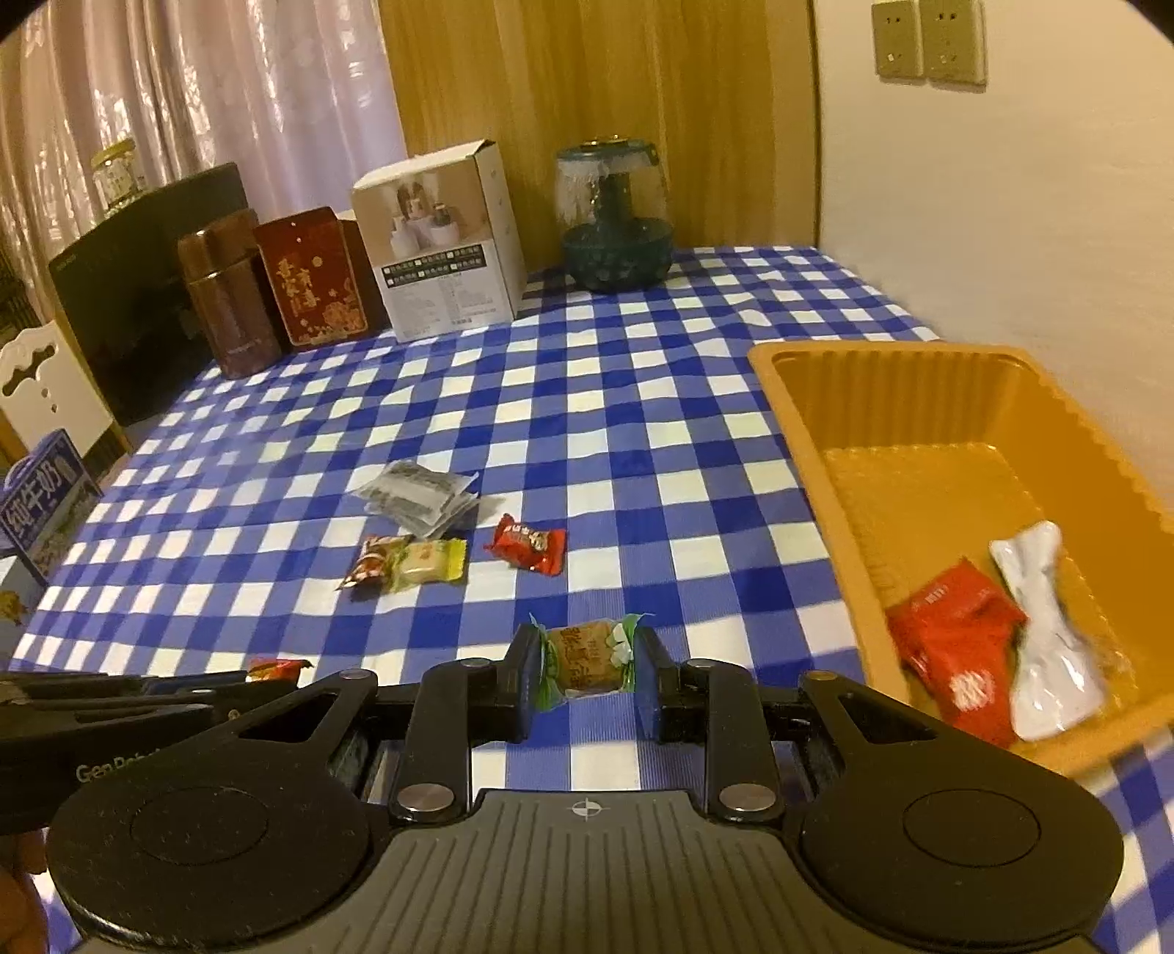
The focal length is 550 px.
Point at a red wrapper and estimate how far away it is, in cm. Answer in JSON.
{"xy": [527, 548], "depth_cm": 28.9}
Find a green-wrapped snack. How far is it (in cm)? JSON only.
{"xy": [588, 657], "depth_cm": 13.8}
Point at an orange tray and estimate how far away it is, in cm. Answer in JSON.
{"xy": [927, 452], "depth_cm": 31.9}
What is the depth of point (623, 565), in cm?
28.9
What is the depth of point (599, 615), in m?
0.268
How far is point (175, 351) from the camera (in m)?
0.733
